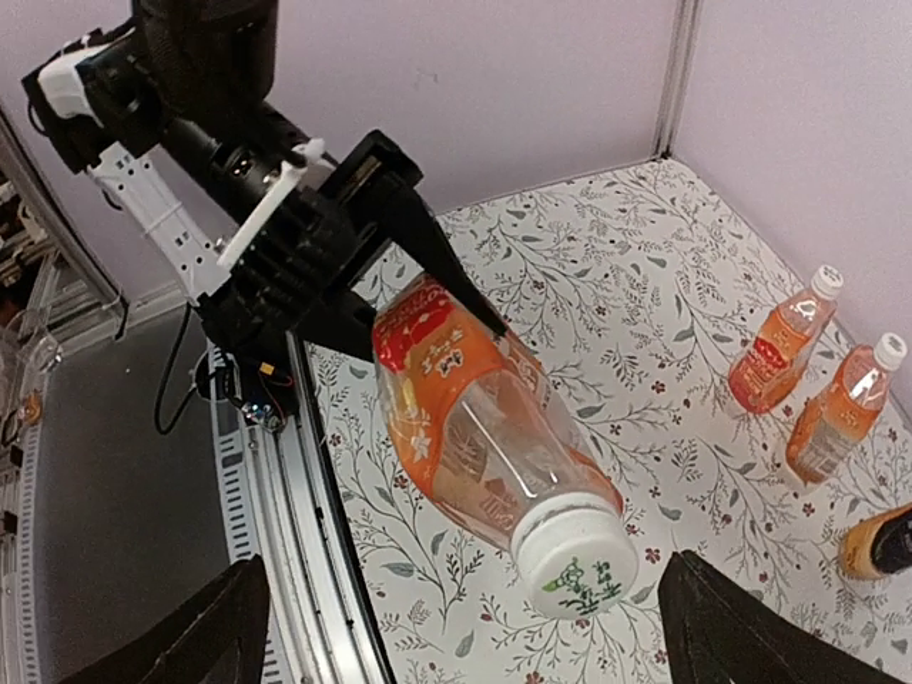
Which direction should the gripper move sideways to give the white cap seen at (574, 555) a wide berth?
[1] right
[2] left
2

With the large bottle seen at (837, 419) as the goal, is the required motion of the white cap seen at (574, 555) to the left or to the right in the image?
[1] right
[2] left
1

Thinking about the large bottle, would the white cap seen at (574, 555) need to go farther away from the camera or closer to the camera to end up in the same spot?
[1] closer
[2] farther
2

